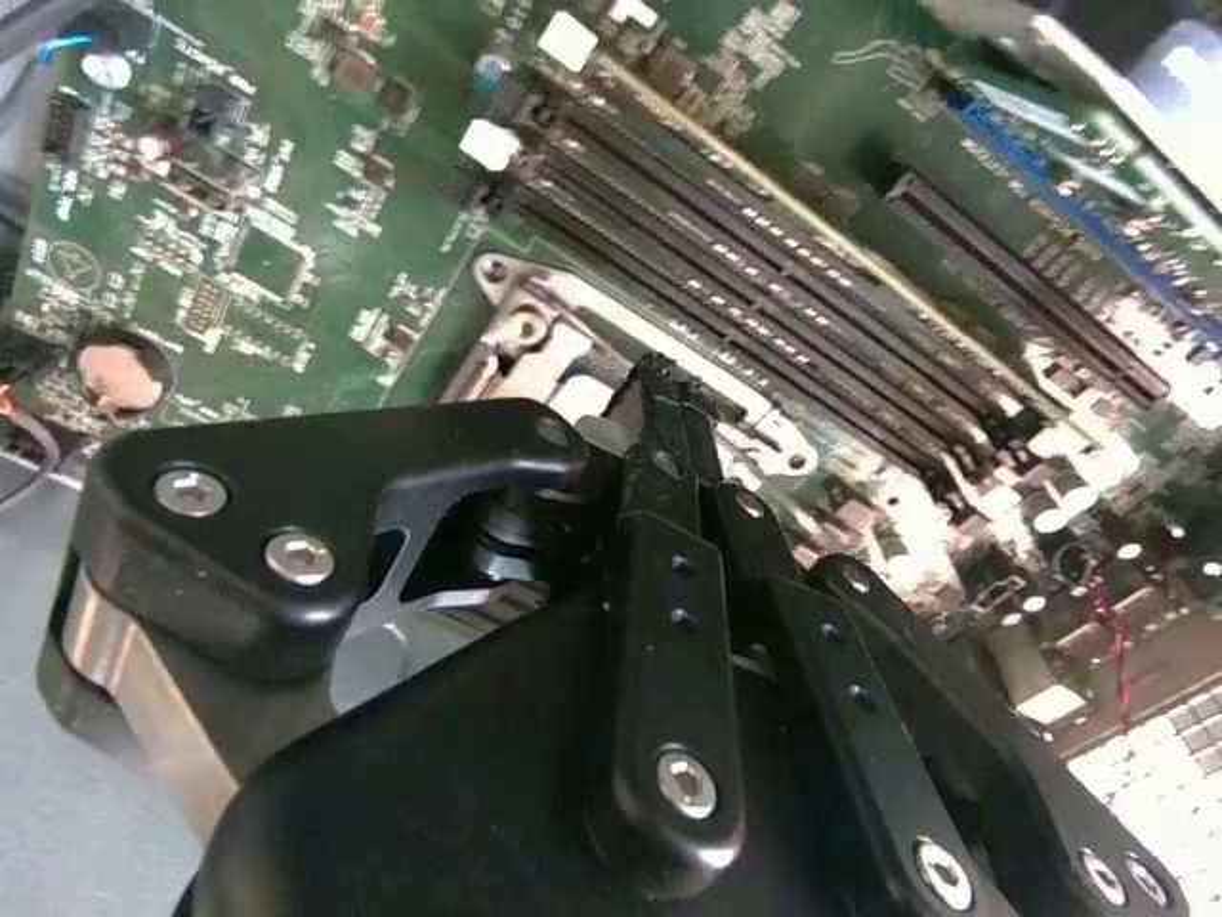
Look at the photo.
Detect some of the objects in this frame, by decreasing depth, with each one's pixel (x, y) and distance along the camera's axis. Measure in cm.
- red wire: [1104, 614], 21.6 cm
- green circuit board: [340, 279], 18.0 cm
- black RAM slot: [774, 300], 17.6 cm
- black RAM slot: [720, 289], 17.4 cm
- black RAM slot: [1074, 329], 17.0 cm
- black RAM slot: [573, 228], 16.6 cm
- black RAM slot: [671, 165], 15.8 cm

